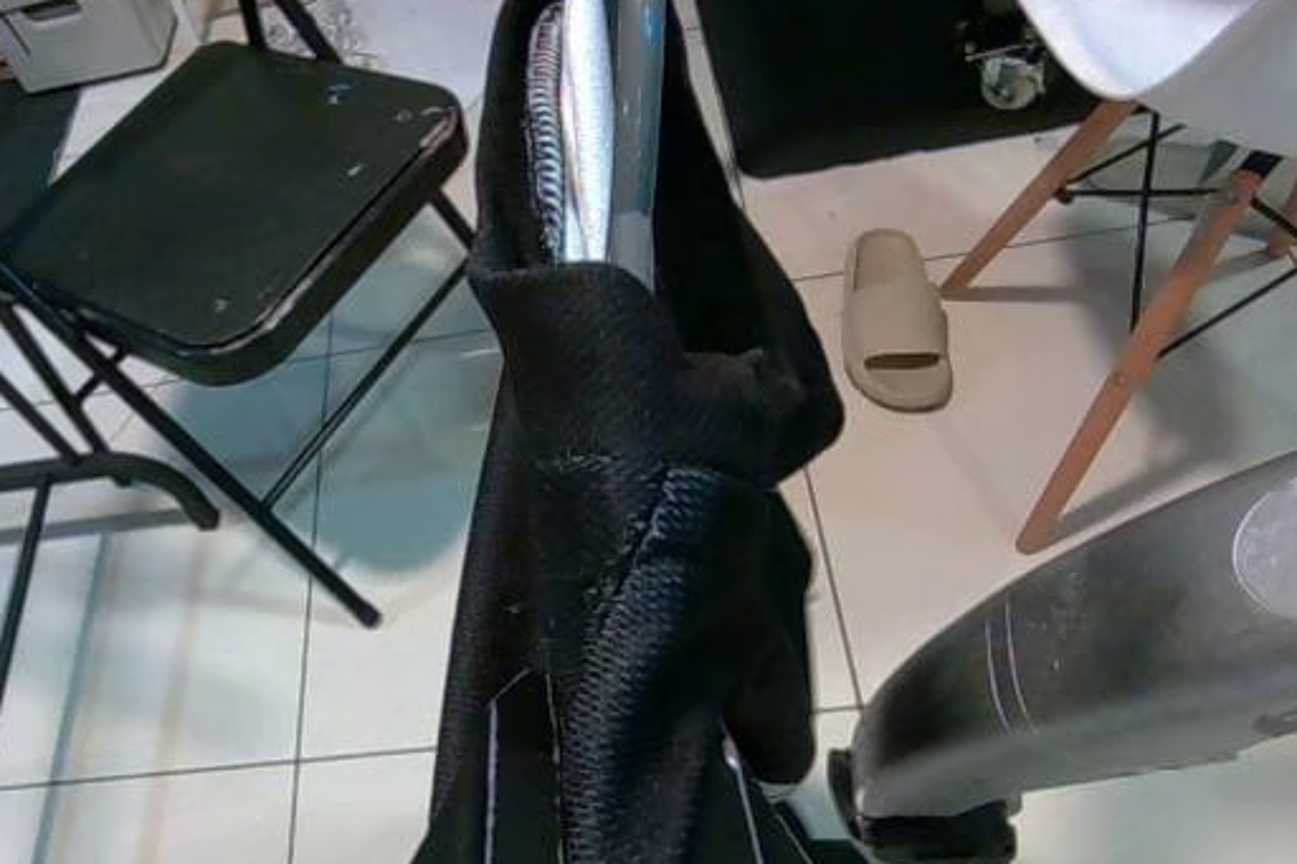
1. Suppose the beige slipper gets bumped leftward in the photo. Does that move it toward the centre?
yes
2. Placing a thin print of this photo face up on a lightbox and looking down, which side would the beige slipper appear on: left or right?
right
